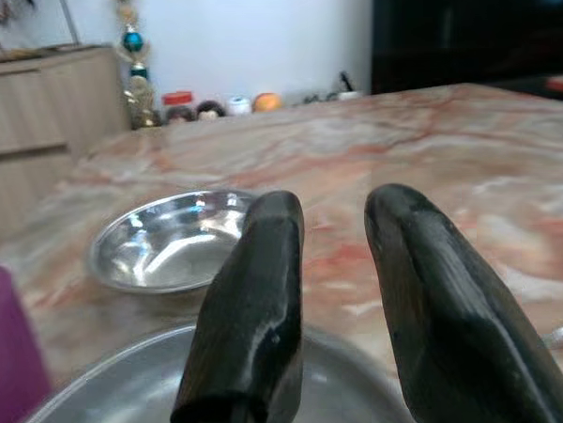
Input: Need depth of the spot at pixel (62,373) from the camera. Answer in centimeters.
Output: 22.0cm or so.
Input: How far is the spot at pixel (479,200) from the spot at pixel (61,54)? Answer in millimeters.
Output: Roughly 891mm.
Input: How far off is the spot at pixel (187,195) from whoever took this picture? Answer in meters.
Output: 0.326m.
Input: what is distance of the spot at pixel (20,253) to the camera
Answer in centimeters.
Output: The depth is 36.6cm.
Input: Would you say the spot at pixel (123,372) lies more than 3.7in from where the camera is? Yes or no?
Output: yes
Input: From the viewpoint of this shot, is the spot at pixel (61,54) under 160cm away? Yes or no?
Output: yes
